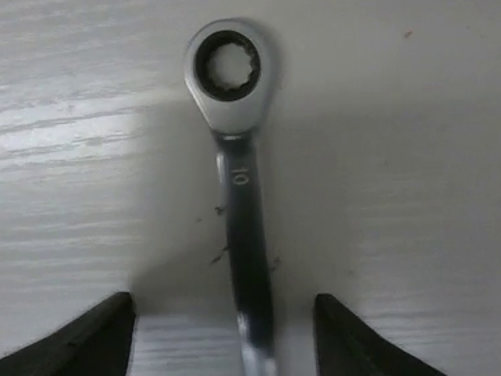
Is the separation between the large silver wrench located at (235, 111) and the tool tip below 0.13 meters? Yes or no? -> yes
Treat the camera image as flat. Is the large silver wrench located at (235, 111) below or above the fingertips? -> above
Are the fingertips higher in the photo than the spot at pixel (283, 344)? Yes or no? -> yes
